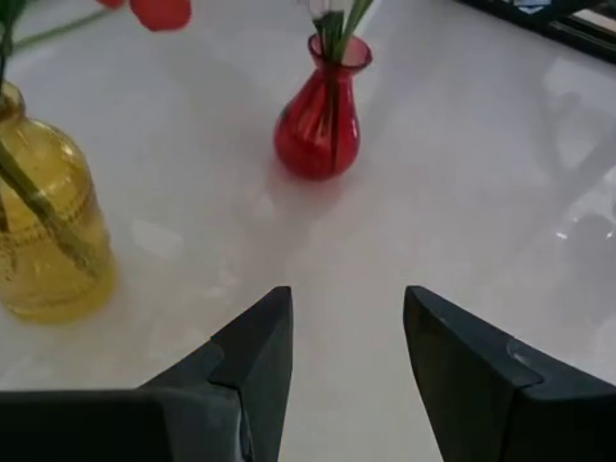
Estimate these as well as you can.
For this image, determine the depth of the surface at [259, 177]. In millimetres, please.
331

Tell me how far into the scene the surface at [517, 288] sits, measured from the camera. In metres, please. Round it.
0.32

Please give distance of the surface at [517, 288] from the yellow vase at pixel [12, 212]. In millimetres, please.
325

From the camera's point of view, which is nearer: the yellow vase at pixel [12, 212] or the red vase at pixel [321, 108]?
yellow vase

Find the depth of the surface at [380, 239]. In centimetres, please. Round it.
32

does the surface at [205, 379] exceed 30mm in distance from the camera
yep

